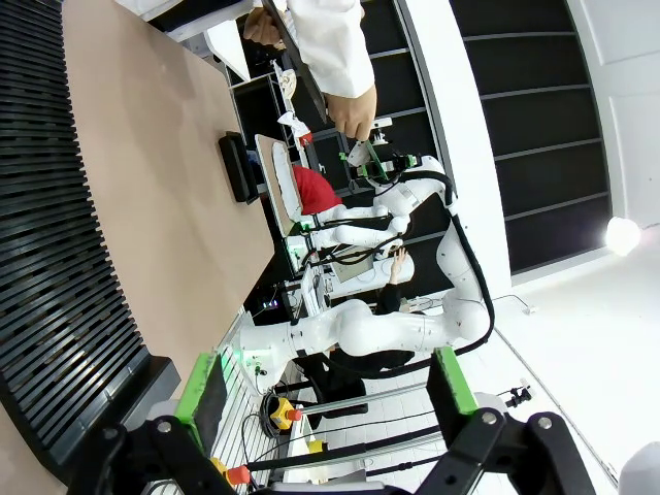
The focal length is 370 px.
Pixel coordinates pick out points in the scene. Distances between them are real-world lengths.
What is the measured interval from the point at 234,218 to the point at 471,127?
4480 millimetres

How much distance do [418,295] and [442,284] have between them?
0.414 meters

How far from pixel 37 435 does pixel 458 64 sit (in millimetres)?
5165

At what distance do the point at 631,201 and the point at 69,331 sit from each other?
637.1cm

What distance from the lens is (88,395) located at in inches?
9.49

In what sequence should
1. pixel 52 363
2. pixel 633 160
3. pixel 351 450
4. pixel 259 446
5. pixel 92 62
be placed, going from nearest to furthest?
1. pixel 52 363
2. pixel 92 62
3. pixel 351 450
4. pixel 259 446
5. pixel 633 160

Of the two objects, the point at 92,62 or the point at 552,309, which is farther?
the point at 552,309

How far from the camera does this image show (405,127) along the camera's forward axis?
4.809m

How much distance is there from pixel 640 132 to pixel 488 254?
9.725ft

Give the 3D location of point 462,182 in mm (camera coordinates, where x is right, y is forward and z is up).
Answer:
(1767, 4711, 946)

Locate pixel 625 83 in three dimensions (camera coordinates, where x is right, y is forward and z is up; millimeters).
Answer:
(4099, 3608, 2357)

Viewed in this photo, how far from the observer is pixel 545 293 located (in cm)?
474.3

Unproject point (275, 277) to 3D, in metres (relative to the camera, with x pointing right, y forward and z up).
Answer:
(-0.312, 2.149, -0.144)

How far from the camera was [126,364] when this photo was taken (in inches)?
12.04

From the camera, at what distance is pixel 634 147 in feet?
12.874

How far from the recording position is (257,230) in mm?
1031

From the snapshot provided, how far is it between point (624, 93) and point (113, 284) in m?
5.962

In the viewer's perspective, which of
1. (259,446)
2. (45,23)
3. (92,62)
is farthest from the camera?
(259,446)

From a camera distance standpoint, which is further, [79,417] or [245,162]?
[245,162]

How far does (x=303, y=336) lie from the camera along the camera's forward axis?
1.038 m

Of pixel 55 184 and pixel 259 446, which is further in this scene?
pixel 259 446

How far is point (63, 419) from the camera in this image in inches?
8.10

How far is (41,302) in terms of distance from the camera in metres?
0.221
